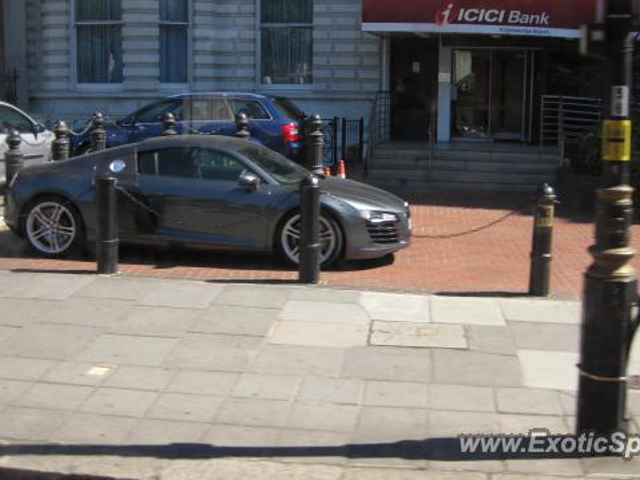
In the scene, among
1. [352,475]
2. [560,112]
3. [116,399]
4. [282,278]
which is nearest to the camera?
[352,475]

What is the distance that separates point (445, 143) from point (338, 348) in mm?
12852

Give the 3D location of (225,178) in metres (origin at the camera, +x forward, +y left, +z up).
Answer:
(9.77, 1.04, 0.68)

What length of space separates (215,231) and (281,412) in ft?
13.9

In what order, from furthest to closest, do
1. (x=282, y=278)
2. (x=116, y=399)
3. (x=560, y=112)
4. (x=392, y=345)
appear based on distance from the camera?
1. (x=560, y=112)
2. (x=282, y=278)
3. (x=392, y=345)
4. (x=116, y=399)

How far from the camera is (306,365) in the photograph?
6.57 meters

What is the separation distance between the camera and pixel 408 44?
2100cm

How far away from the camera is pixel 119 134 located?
1614cm

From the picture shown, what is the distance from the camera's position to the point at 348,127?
21.1 metres

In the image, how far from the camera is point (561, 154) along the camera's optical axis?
1675 cm

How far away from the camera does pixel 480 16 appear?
17.7 meters

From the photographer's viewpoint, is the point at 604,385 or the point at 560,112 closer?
the point at 604,385

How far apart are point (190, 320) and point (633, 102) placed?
46.3 feet

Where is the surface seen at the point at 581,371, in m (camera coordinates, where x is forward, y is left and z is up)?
(5.05, -1.51, -0.76)

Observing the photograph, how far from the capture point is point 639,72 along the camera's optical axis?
1965 centimetres

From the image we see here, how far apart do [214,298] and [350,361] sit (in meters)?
2.05

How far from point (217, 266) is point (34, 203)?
2204mm

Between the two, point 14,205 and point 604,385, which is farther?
point 14,205

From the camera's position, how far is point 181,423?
553 centimetres

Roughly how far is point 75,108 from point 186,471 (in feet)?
62.6

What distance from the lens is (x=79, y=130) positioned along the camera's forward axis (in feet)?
69.8

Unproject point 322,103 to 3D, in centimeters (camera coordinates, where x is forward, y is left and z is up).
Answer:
(2147, -7, 331)
